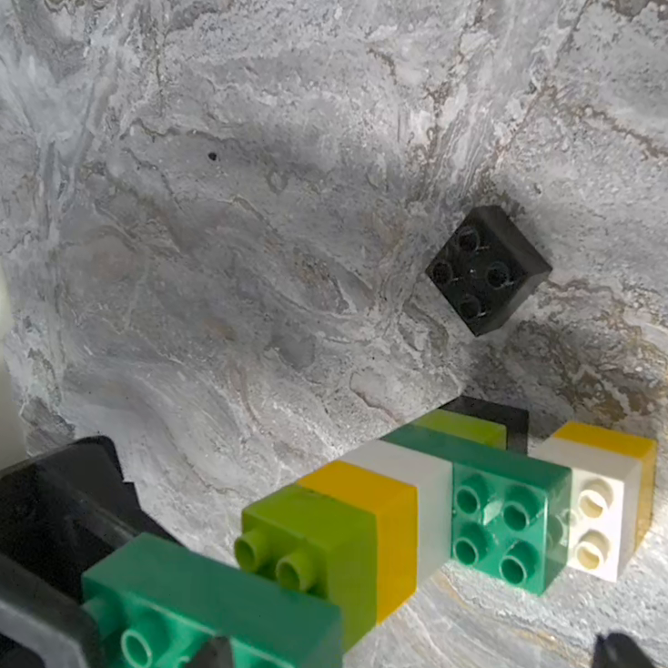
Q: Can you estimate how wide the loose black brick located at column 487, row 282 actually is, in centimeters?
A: 3.5 centimetres
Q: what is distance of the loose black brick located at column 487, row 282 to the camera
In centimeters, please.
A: 21.4 centimetres
